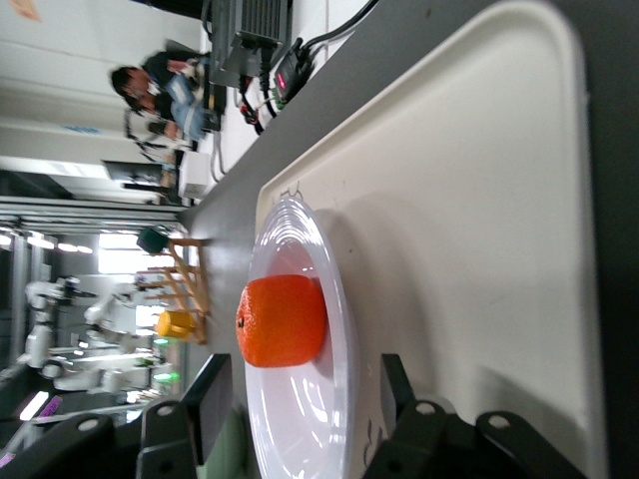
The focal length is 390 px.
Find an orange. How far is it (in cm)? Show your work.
Pixel: (283, 322)
Opposite edges: (278, 276), (284, 366)
Apparent size = √((284 − 278)² + (366 − 276)²) = 90 px
Actual size ≈ 6.4 cm
Distance = focal length × actual size ÷ apparent size = 390 × 6.4 ÷ 90 = 27.7 cm
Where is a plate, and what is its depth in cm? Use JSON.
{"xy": [299, 438], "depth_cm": 29.5}
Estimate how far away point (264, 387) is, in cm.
35.0
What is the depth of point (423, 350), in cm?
18.3
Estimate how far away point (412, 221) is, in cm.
19.7
